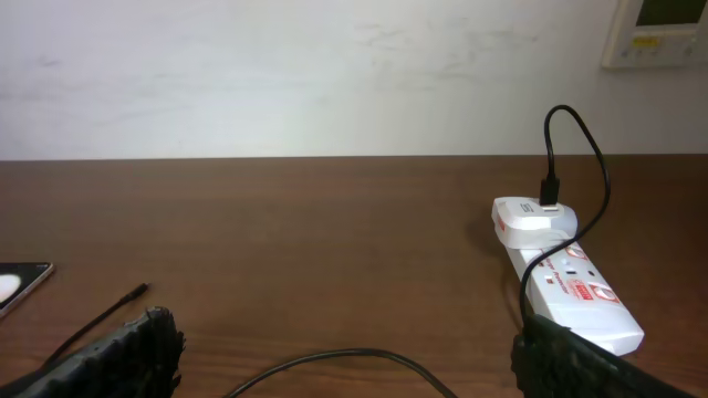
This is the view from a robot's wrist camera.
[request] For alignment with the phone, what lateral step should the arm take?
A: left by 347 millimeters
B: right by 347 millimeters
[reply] A
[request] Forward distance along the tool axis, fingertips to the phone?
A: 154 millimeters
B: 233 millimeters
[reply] B
